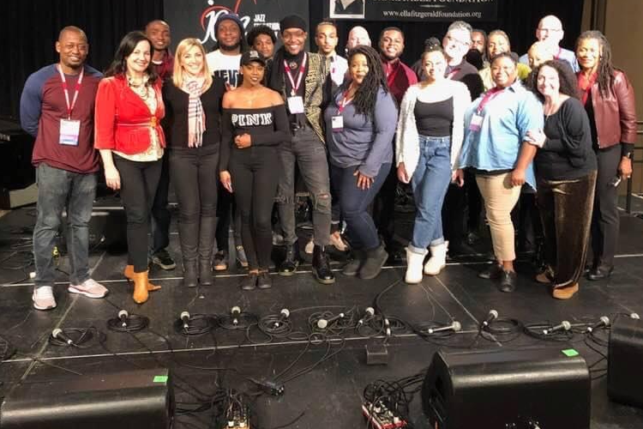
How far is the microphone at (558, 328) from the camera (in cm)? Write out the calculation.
Edges: (542, 332), (571, 325)
Physical size across the line of sight ≈ 14.6 cm
Size in the image = √((571 - 542)² + (332 - 325)²) = 30 px
Focal length ≈ 600 px
Distance = focal length × physical size / size in the image = 600 × 14.6 / 30 = 292.0 cm
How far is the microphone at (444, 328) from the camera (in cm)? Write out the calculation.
Edges: (428, 334), (460, 322)
Physical size across the line of sight ≈ 16.6 cm
Size in the image = √((460 - 428)² + (334 - 322)²) = 34 px
Distance = focal length × physical size / size in the image = 600 × 16.6 / 34 = 292.9 cm
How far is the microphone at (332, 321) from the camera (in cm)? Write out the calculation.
Edges: (315, 325), (346, 316)
Physical size across the line of sight ≈ 15.6 cm
Size in the image = √((346 - 315)² + (325 - 316)²) = 32 px
Distance = focal length × physical size / size in the image = 600 × 15.6 / 32 = 292.5 cm
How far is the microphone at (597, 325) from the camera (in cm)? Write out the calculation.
Edges: (585, 328), (610, 321)
Physical size across the line of sight ≈ 12.8 cm
Size in the image = √((610 - 585)² + (328 - 321)²) = 26 px
Distance = focal length × physical size / size in the image = 600 × 12.8 / 26 = 295.4 cm
